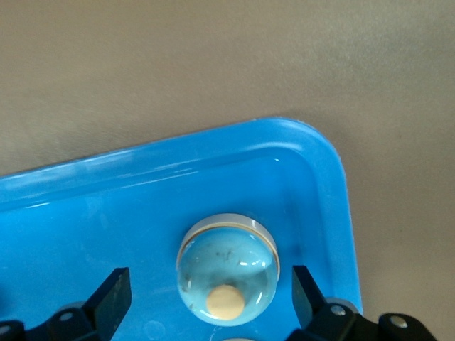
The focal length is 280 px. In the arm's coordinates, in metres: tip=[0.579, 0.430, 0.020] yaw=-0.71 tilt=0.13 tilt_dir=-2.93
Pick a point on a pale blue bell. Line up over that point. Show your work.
Pale blue bell: at (227, 273)
Spot straight below the gripper: (210, 271)
Error right in the image ≈ 0.011 m
Error up in the image ≈ 0.010 m
Image right, in the arm's axes = (cos(yaw), sin(yaw)) = (cos(-0.71), sin(-0.71)) = (0.758, -0.652)
Image up, in the arm's axes = (-sin(yaw), cos(yaw)) = (0.652, 0.758)
Move = error right · image right + error up · image up = 0.011 · (0.758, -0.652) + 0.010 · (0.652, 0.758) = (0.015, 0.000) m
New position = tip + move = (0.579, 0.430) + (0.015, 0.000) = (0.594, 0.430) m
Length of the move = √(0.015² + 0.000²) = 0.015 m
Lined up before the move (within 0.02 m)? 0.015 < 0.02, so yes
